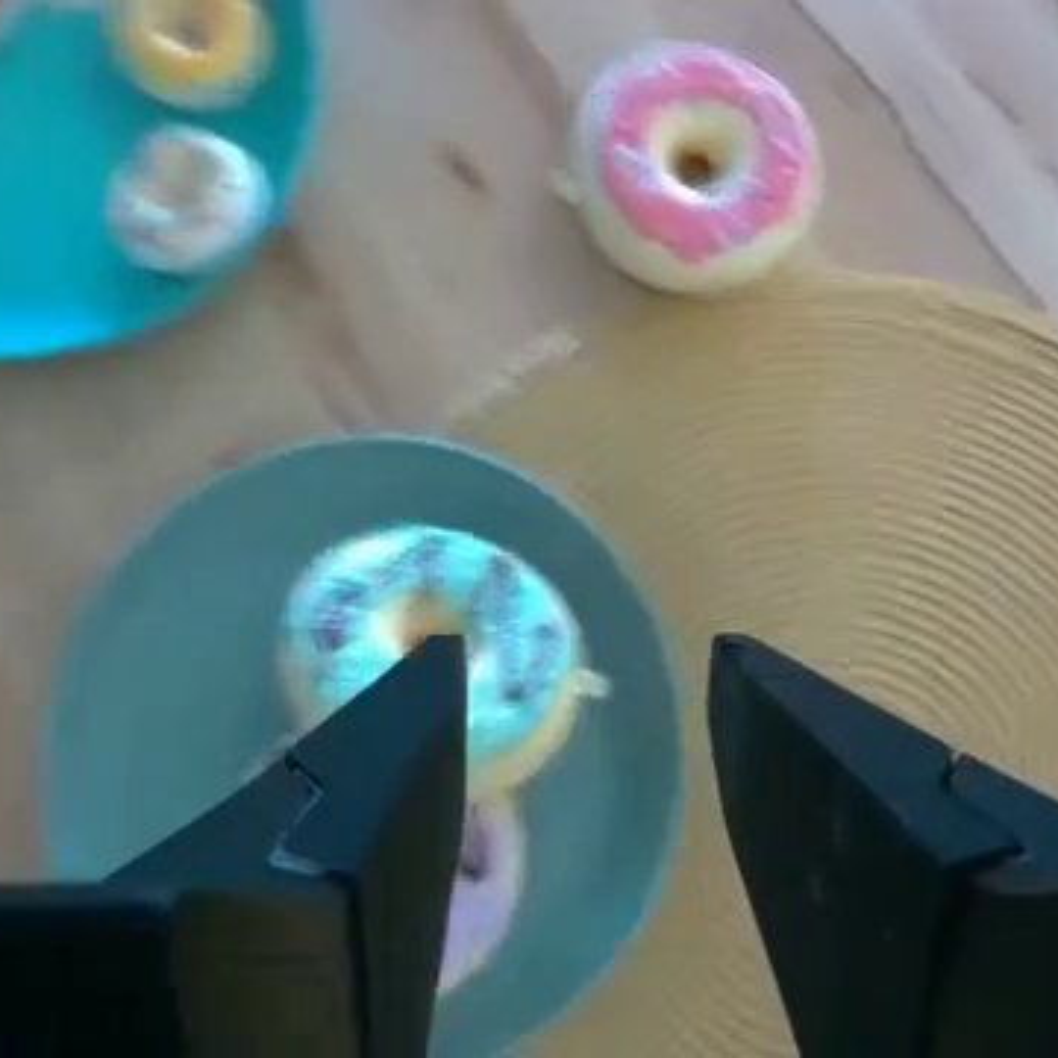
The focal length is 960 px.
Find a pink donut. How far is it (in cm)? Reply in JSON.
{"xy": [692, 142], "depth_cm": 32.3}
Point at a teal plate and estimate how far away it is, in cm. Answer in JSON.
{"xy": [171, 703], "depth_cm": 28.7}
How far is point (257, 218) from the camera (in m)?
0.307
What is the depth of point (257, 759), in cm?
29.1
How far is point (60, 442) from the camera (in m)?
0.310
